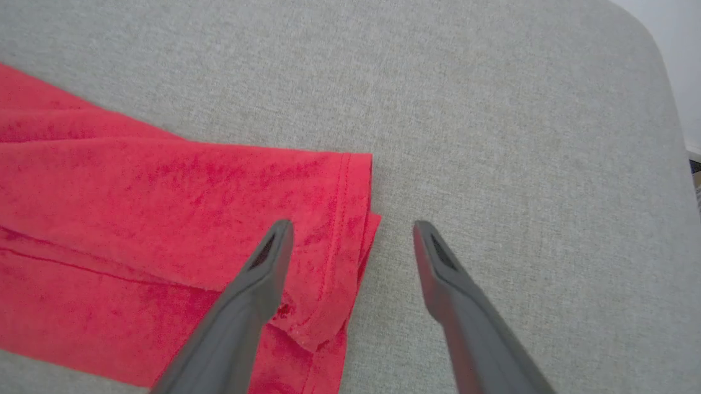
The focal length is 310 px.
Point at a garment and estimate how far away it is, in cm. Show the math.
Position in the image: (119, 214)
Endpoints: (107, 376), (170, 134)
Size in pixels = sqrt((170 - 107)^2 + (376 - 134)^2) = 250 px
True size ≈ 12.7 cm
Distance from the camera = focal length * true size / size in pixels = 310 * 12.7 / 250 = 15.7 cm
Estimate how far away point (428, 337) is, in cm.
17.1
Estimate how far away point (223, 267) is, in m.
0.16
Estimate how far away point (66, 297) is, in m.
0.15
